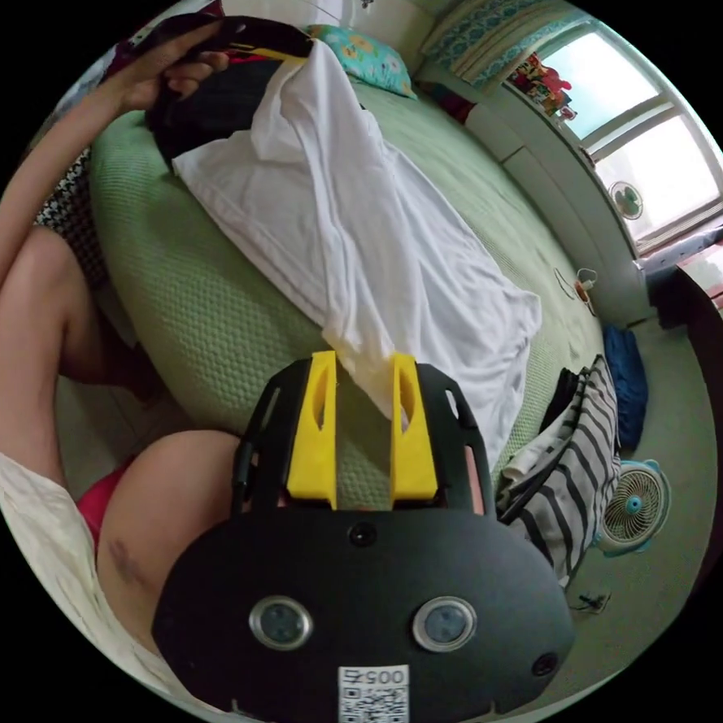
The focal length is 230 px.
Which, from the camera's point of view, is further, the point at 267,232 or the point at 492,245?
the point at 492,245

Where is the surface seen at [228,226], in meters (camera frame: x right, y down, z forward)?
(-0.123, -0.123, 0.168)

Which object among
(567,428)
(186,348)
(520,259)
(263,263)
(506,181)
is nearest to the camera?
(186,348)

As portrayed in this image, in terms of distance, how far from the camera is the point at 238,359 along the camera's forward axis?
155mm

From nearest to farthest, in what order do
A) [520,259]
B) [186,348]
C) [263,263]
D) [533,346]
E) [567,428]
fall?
1. [186,348]
2. [263,263]
3. [567,428]
4. [533,346]
5. [520,259]

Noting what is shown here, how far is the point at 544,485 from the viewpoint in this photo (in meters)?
0.161

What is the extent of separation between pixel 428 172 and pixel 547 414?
463 mm

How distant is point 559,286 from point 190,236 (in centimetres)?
90.5

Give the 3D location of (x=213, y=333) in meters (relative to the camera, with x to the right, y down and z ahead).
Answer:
(-0.112, -0.022, 0.152)

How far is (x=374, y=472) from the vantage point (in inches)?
6.64

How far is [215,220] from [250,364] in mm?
147

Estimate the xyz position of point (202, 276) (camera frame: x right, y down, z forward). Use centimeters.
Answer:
(-13.3, -7.0, 15.6)

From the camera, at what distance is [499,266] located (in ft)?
1.063

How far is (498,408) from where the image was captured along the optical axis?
0.756 feet

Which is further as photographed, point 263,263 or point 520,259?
point 520,259

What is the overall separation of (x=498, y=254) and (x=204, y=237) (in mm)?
429

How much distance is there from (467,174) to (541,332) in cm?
45.4

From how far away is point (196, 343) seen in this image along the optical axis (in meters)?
0.146

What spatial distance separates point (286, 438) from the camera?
0.074 metres

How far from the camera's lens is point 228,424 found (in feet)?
0.490

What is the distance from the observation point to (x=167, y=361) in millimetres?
140

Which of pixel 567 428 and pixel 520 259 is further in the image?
pixel 520 259

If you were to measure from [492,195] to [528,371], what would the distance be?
1.805 feet
